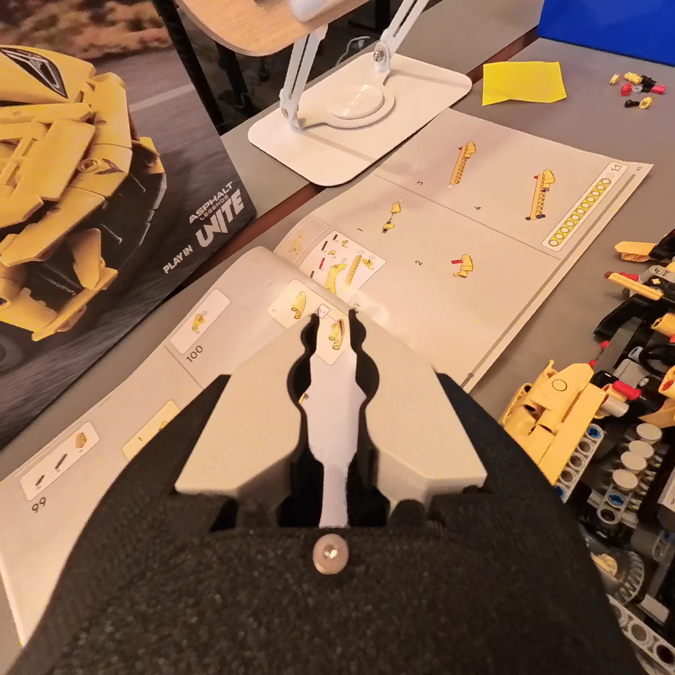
Measured from the camera, the farther of point (558, 280) and point (464, 221) is point (464, 221).
In camera coordinates, point (329, 326) has a depth of 20.2 cm.
The estimated distance from point (464, 221) to point (27, 527) is 37.8 cm.
The estimated depth of point (471, 370) from the camera is 18.9 cm.
Looking through the camera, point (156, 66) is about 18.6 cm away.
Relative to the camera, point (27, 527) sits at a depth of 19.1 cm.
The Euclidean distance from point (329, 326) to point (471, 370) measures 9.4 cm.
